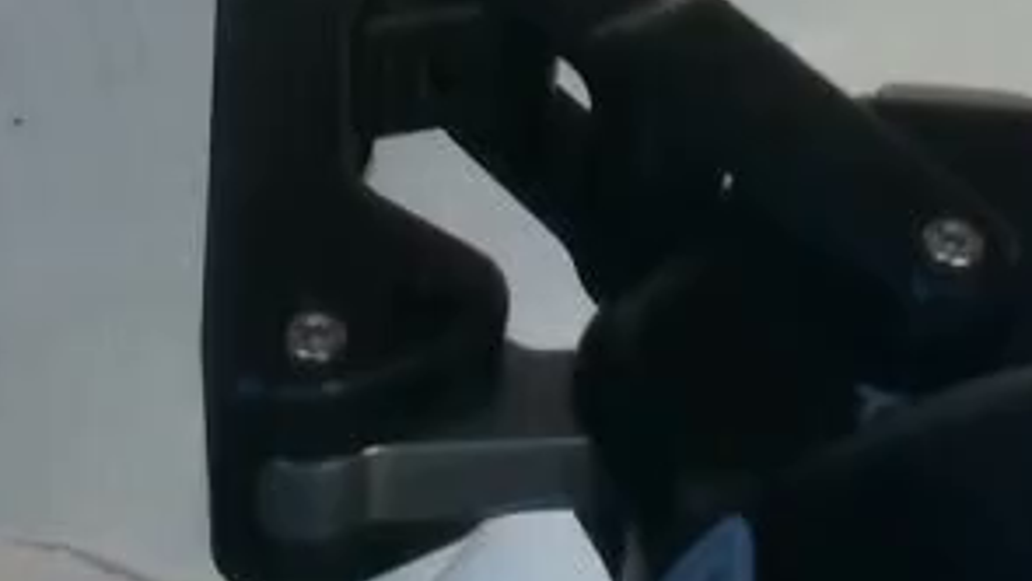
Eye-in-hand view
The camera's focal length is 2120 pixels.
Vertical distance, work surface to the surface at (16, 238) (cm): 0
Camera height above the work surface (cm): 49
